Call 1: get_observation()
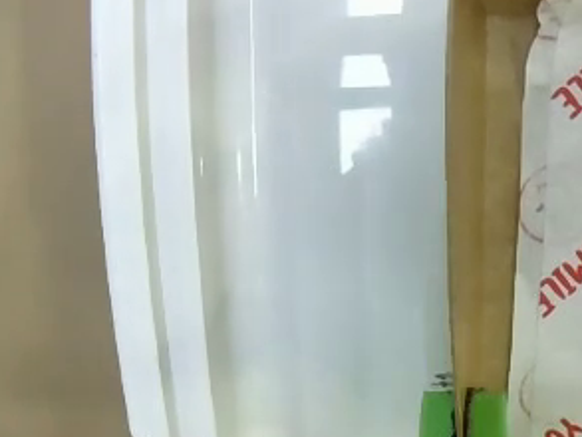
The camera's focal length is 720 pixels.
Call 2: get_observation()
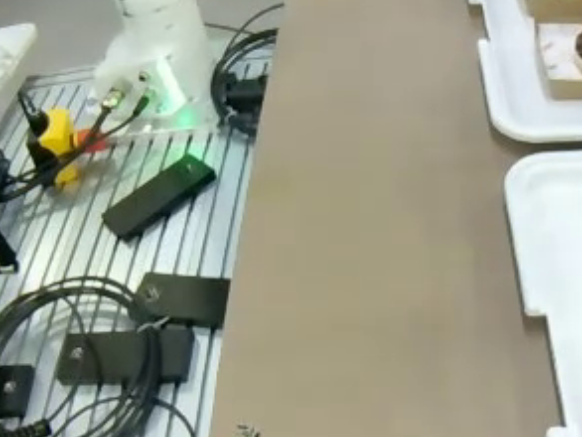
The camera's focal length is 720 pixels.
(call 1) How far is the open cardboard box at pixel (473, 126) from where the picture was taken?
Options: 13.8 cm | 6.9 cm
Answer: 13.8 cm
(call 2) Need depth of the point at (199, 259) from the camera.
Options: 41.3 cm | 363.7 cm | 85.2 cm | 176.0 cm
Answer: 85.2 cm
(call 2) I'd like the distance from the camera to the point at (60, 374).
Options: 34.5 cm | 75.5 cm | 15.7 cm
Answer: 75.5 cm
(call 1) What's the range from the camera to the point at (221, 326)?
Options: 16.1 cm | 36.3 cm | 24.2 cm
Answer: 16.1 cm
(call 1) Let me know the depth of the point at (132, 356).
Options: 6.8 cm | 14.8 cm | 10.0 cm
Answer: 14.8 cm
